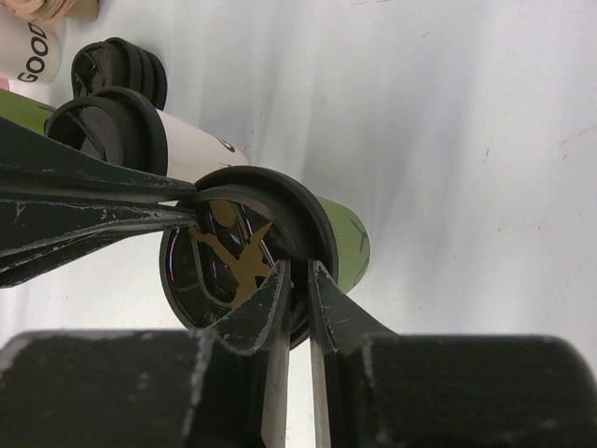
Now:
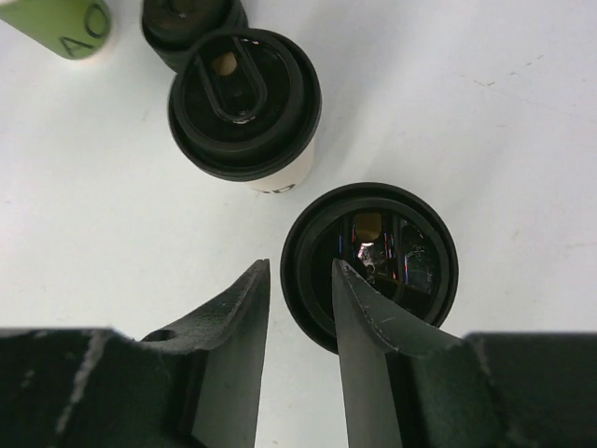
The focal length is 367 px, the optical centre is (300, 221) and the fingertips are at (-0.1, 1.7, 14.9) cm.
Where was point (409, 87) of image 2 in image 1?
[312, 47]
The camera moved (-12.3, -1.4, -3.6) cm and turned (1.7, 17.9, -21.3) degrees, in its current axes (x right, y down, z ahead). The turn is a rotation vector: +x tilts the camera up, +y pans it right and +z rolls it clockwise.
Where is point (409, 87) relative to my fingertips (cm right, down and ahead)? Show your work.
In image 1: (312, 47)
Lens distortion: small
With the camera's turn undone = (312, 47) rotated by (-1.7, -17.9, 21.3) degrees = (260, 53)
Shift in x = 260 - 409 = -149 px
Pixels from centre = 260 - 300 = -40 px
Depth = (focal length · move right - pixels from centre · move ahead) / shift = (367 · (-12.3) - (-40) · (-3.6)) / (-149) = (-4514.1 - 144) / (-149) = -4658.1 / (-149) = 31.3 cm
Right of the camera = (x - centre x) · depth / focal length = (409 - 300) · 31.3 / 367 = 9.3 cm
Down from the camera = (y - centre y) · depth / focal length = (87 - 221) · 31.3 / 367 = -11.4 cm
Offset = (right, down, depth) - fingertips = (9.3, -11.4, 31.3) - (-0.1, 1.7, 14.9) = (9.4, -13.1, 16.4) cm
Between the fingers? no
